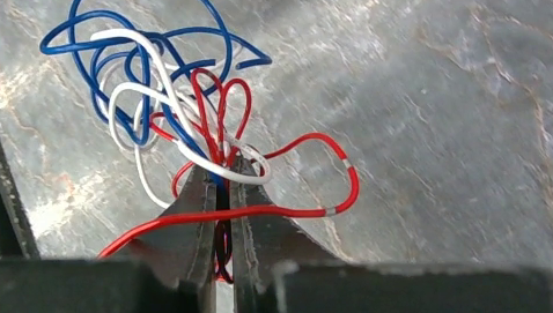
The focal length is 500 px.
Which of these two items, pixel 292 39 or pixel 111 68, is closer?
pixel 292 39

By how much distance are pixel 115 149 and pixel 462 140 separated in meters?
0.165

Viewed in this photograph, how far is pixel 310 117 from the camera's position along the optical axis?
0.212 meters

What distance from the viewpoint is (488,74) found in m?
0.185

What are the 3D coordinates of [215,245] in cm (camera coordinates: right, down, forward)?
(-1.1, 1.6, 9.0)

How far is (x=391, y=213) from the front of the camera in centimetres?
20.2

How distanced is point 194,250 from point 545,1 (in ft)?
0.516

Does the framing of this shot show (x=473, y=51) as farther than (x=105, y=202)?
No

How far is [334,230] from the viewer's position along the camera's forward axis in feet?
0.693

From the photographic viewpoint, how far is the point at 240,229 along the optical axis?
94mm

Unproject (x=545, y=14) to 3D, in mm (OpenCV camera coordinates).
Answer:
(92, -49, 177)

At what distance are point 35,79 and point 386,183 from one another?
204 millimetres

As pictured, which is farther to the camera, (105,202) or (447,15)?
(105,202)

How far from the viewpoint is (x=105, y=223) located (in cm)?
26.0

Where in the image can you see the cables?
(160, 80)

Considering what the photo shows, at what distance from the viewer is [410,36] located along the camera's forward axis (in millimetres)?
194

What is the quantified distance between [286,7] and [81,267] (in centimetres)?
19.4

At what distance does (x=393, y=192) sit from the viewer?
0.660 ft
